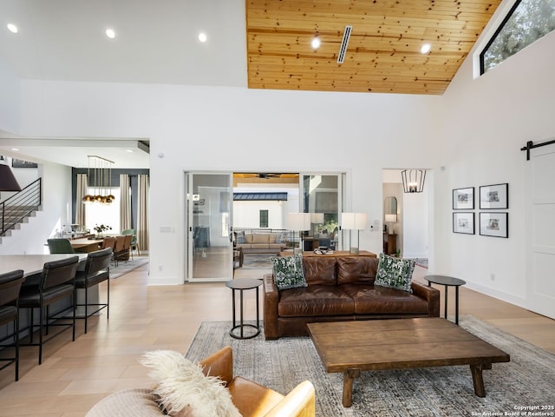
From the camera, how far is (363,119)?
5.68 meters

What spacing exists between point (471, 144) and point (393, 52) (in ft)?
7.42

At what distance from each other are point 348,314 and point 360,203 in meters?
3.11

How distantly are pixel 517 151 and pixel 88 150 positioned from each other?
874 centimetres

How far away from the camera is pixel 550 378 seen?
2.26 meters

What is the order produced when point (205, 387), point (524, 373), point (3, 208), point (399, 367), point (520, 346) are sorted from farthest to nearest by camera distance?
1. point (3, 208)
2. point (520, 346)
3. point (524, 373)
4. point (399, 367)
5. point (205, 387)

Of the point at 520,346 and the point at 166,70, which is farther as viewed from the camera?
the point at 166,70

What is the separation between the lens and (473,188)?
502cm

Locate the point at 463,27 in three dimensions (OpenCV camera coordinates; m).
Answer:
(3.21, -3.12, 4.66)

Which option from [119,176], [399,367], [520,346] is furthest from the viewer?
[119,176]

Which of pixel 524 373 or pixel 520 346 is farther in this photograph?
pixel 520 346

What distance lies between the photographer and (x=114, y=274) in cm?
626

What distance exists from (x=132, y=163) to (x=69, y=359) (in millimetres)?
6900

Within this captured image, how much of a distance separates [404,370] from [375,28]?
497 centimetres

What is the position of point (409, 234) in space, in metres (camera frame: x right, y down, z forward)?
(4.14, 0.80, 8.47)

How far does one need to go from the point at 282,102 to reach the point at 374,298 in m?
4.17

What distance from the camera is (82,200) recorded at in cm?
848

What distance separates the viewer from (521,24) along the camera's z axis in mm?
4281

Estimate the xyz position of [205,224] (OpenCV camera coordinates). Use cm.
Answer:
(-150, 34, 568)

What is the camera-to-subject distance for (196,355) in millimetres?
2684

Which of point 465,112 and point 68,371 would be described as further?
point 465,112

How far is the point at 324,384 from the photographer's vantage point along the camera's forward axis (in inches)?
87.1

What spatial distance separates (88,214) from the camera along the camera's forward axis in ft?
31.0
